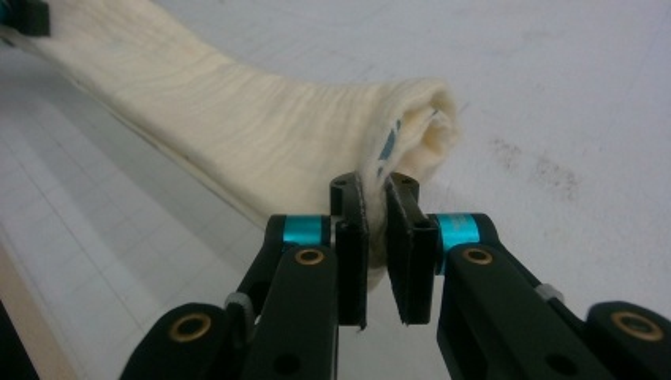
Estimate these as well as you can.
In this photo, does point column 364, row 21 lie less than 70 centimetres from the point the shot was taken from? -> yep
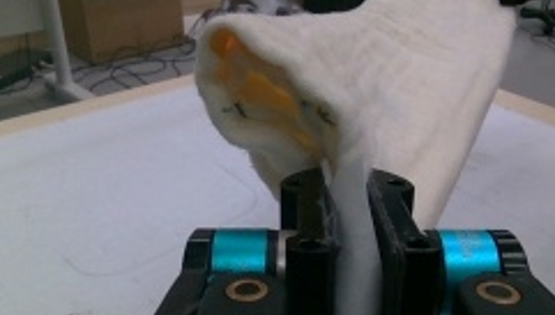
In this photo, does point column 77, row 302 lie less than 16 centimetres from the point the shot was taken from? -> nope
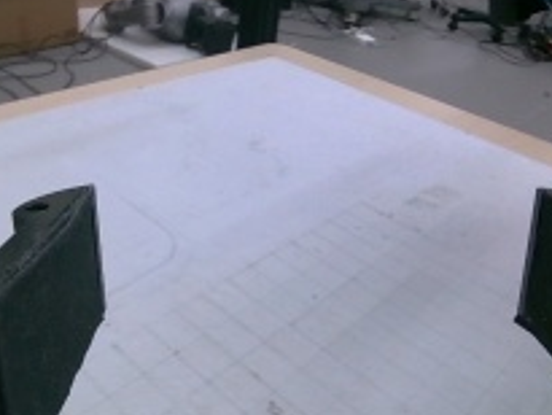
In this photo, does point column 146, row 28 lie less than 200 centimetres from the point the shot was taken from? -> nope
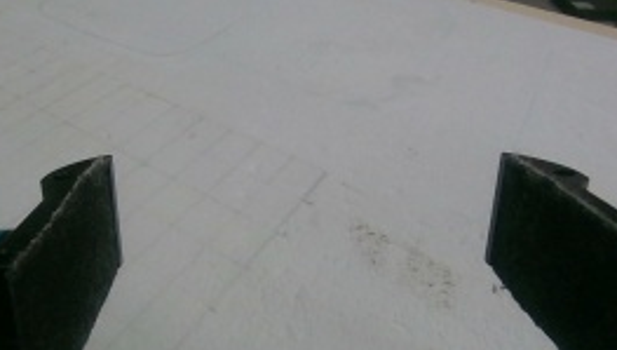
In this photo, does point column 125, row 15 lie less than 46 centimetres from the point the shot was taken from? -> yep
